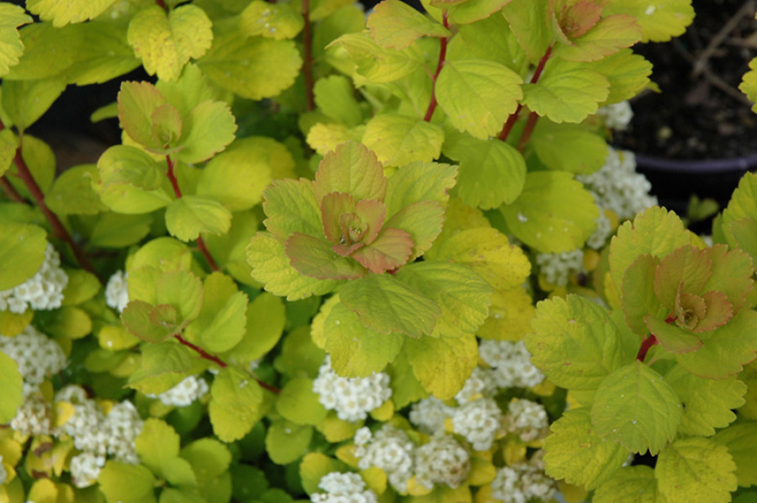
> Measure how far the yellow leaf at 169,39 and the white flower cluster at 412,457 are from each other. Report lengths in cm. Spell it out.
Seventeen centimetres.
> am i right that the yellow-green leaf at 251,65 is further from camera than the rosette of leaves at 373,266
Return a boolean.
True
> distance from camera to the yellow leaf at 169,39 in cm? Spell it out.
Thirty-four centimetres.
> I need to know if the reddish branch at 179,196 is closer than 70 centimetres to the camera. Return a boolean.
True
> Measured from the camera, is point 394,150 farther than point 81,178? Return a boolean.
False
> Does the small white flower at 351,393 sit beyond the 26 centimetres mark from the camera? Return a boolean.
True
